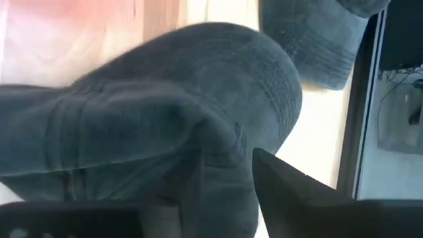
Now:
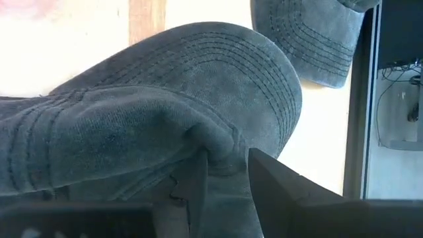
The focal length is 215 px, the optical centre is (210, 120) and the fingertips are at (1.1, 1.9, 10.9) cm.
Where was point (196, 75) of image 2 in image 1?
[205, 73]
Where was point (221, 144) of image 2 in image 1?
[225, 138]
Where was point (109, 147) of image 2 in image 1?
[125, 136]
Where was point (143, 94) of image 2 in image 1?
[158, 89]
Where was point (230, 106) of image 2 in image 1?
[235, 103]
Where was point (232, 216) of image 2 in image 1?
[231, 203]
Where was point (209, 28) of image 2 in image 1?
[218, 29]
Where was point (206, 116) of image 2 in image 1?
[213, 112]
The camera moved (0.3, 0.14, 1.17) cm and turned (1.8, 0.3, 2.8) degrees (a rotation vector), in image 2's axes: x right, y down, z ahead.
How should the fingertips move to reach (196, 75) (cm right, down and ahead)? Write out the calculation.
Match in image 1: (205, 73)
Lens distortion: small
Without the rotation = (205, 73) rotated by (-1.8, -0.3, -2.8) degrees = (202, 80)
Shift in x = 202 − 196 = 6 px, too small to triangulate
Estimated depth ≈ 12.2 cm
Right of the camera = (x − centre x) × depth ÷ focal length = (196 − 210) × 12.2 ÷ 215 = -0.8 cm
Down from the camera = (y − centre y) × depth ÷ focal length = (75 − 120) × 12.2 ÷ 215 = -2.6 cm
From the fingertips = (right, down, depth) − fingertips = (-0.8, -2.6, 12.2) − (1.1, 1.9, 10.9) = (-1.9, -4.5, 1.3) cm
Is that point where the fingertips would close? no
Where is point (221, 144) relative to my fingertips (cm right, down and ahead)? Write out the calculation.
Match in image 1: (225, 138)
Lens distortion: small
Without the rotation = (225, 138) rotated by (-1.8, -0.3, -2.8) degrees = (225, 144)
Shift in x = 225 − 221 = 4 px, too small to triangulate
Estimated depth ≈ 10.8 cm
Right of the camera = (x − centre x) × depth ÷ focal length = (221 − 210) × 10.8 ÷ 215 = 0.6 cm
Down from the camera = (y − centre y) × depth ÷ focal length = (144 − 120) × 10.8 ÷ 215 = 1.2 cm
From the fingertips = (right, down, depth) − fingertips = (0.6, 1.2, 10.8) − (1.1, 1.9, 10.9) = (-0.5, -0.7, -0.1) cm
Is that point where the fingertips would close? yes
